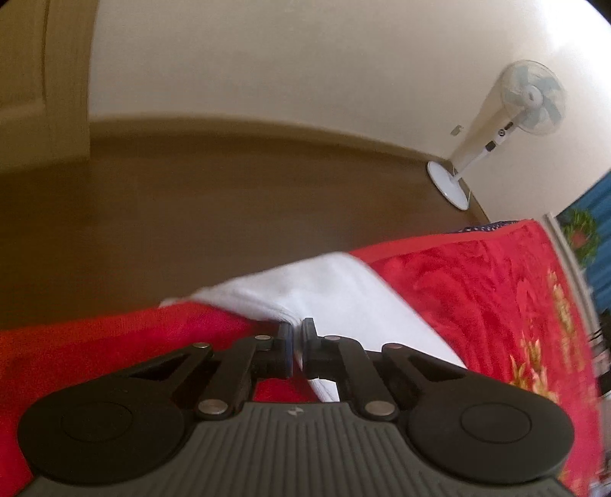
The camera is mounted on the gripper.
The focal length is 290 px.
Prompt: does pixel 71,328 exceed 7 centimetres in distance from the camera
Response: Yes

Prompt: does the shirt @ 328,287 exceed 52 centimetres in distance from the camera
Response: No

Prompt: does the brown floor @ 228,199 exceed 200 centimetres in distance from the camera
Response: No

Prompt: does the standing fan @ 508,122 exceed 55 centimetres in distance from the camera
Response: Yes

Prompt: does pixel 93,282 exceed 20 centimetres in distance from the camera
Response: Yes

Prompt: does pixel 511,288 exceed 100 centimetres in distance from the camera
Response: No

